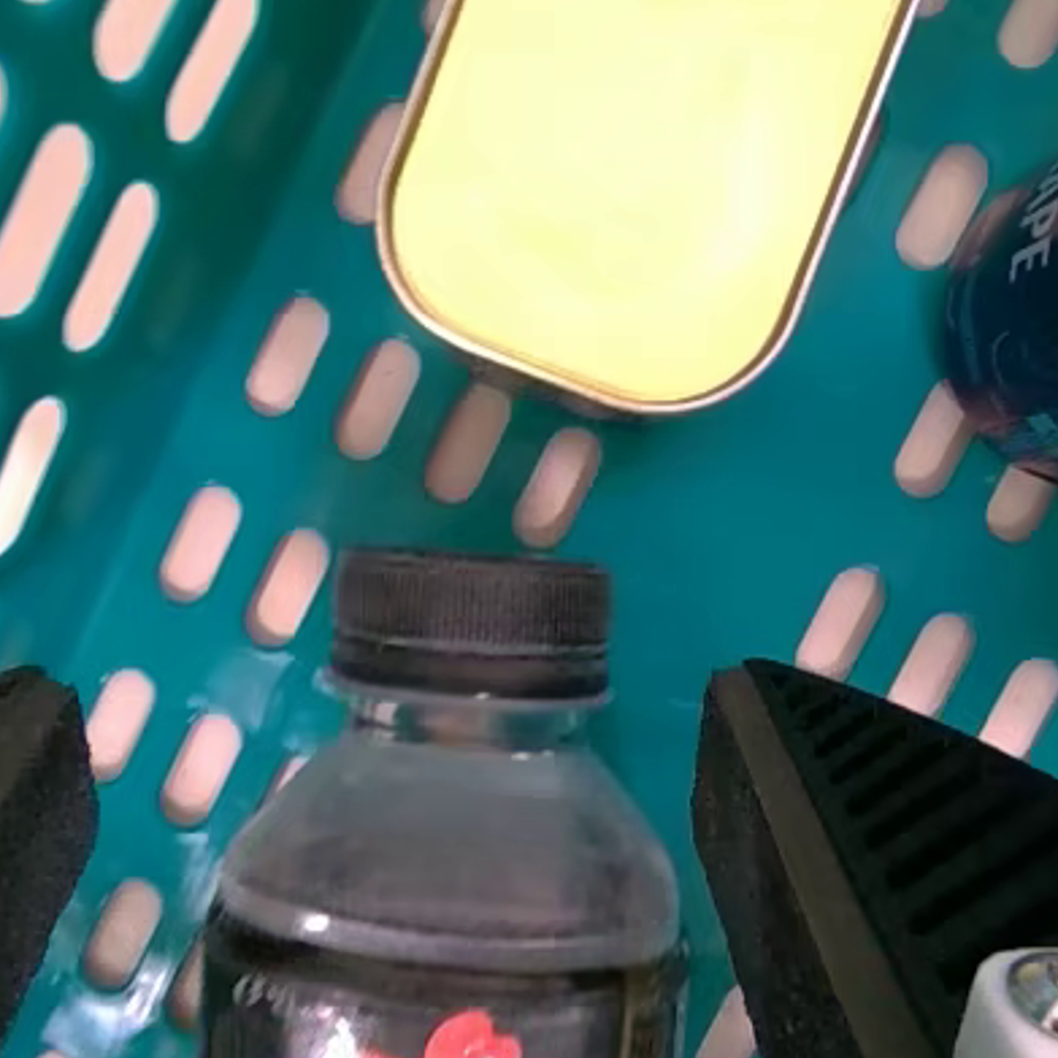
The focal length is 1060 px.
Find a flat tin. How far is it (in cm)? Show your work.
Location: (658, 171)
Opposite edges: (419, 67), (838, 214)
Apparent size = √((838 - 419)² + (214 - 67)²) = 444 px
True size ≈ 5.7 cm
Distance = focal length · true size / apparent size = 1060 · 5.7 / 444 = 13.6 cm
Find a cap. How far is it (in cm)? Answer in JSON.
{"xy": [469, 626], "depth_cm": 13.1}
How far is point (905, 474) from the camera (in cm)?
18.5
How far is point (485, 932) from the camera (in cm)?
12.4
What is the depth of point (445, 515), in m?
0.190
